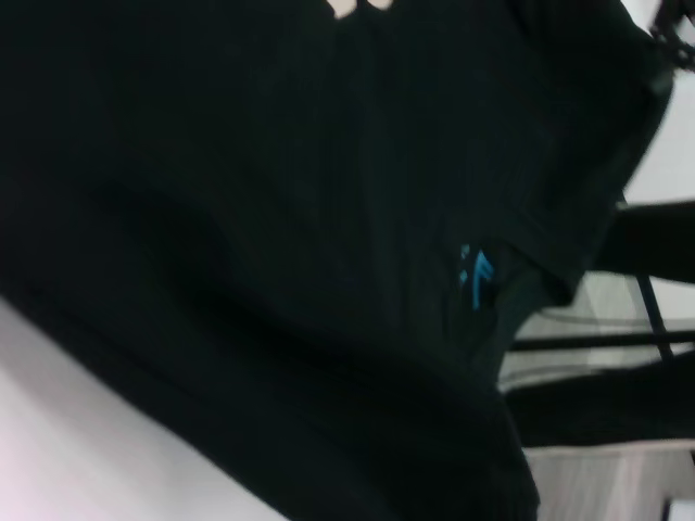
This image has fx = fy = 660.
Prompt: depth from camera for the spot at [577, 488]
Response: Approx. 1046 mm

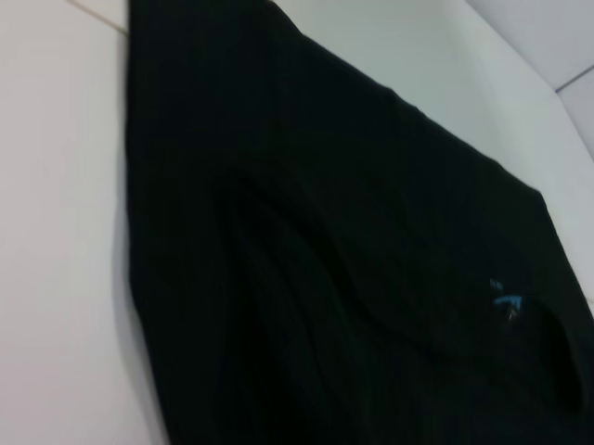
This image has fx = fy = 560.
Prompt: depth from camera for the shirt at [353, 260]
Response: Approx. 320 mm

